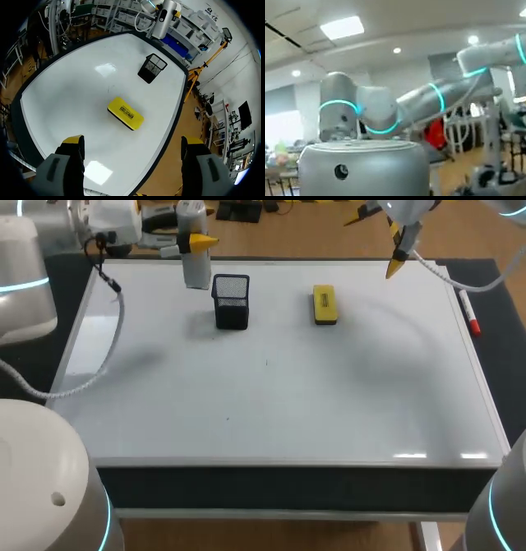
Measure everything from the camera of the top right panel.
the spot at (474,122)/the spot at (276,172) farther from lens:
The spot at (474,122).
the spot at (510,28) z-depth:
4.17 meters.
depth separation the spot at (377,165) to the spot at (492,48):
0.55 meters.
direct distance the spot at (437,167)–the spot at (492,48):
1.12 meters.
